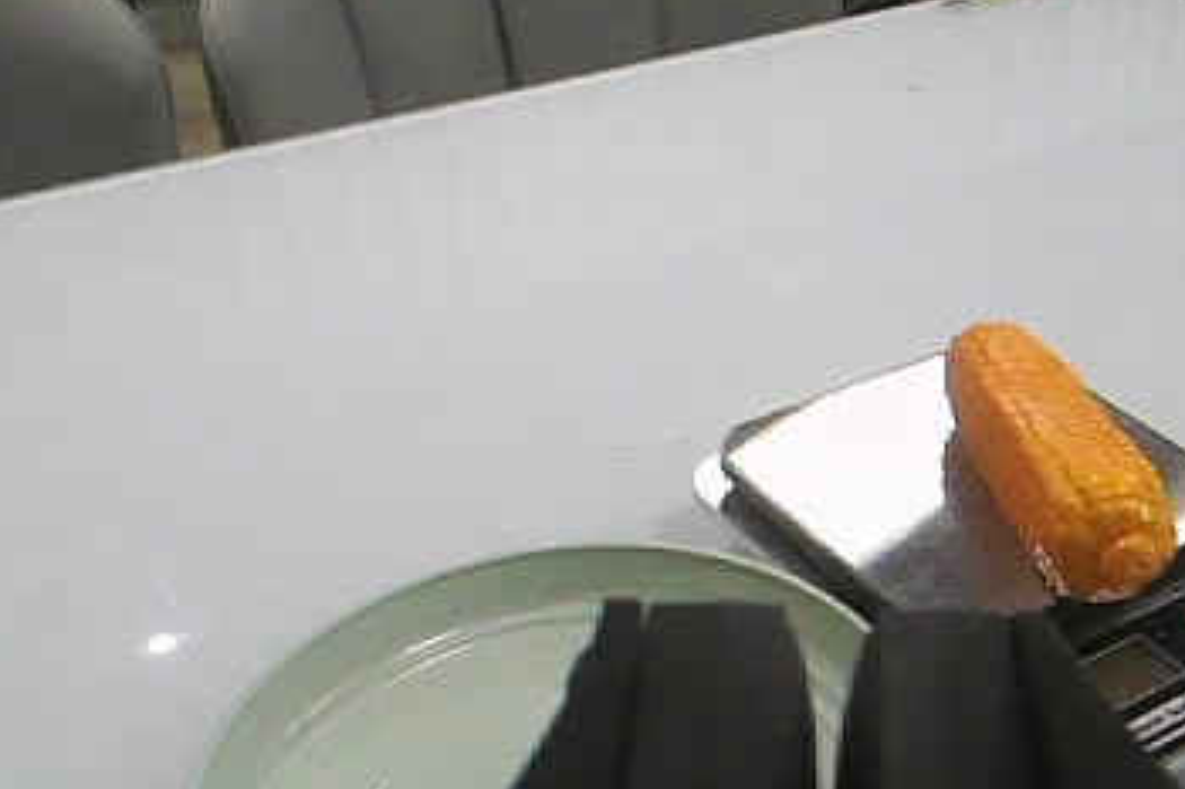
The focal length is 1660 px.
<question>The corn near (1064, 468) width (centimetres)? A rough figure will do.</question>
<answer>approx. 4 centimetres</answer>
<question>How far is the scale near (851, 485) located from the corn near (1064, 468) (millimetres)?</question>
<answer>approx. 86 millimetres</answer>
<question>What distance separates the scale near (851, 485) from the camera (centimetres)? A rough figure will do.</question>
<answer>approx. 55 centimetres</answer>
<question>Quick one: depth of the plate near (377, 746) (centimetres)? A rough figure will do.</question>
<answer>approx. 48 centimetres</answer>
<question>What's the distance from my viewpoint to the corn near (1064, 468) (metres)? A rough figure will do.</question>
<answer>approx. 0.49 metres</answer>
